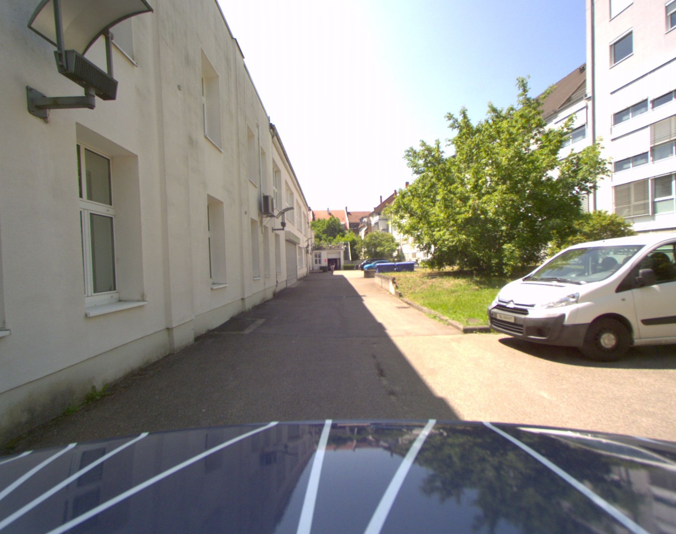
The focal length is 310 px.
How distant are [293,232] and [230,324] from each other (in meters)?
16.2

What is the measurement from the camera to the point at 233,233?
9.09 m

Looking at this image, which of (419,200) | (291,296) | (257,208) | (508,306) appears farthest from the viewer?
(419,200)

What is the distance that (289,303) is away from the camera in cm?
1326

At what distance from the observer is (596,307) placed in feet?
14.6

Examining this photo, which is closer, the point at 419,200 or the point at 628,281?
the point at 628,281

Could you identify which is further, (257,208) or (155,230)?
(257,208)

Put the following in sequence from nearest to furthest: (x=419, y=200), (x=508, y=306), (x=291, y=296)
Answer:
(x=508, y=306)
(x=291, y=296)
(x=419, y=200)

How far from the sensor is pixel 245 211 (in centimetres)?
1010

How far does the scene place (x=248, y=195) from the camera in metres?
11.0

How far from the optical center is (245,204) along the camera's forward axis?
33.7ft

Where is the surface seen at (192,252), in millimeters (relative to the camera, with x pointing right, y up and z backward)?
(-3098, 317, -6391)

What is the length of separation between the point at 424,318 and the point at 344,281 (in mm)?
13477

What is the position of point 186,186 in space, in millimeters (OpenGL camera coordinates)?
(-3132, 1653, -6203)

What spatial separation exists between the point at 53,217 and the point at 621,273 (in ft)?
23.8

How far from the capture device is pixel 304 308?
11.7 m

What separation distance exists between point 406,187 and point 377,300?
8160 mm

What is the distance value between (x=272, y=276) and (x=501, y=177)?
10.6m

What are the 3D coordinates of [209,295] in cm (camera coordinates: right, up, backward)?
(-308, -67, -717)

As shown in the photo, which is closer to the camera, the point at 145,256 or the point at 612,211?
the point at 145,256

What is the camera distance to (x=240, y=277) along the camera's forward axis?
9607 mm

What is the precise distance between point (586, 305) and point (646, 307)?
916 mm

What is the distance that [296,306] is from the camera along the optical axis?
12.3 m
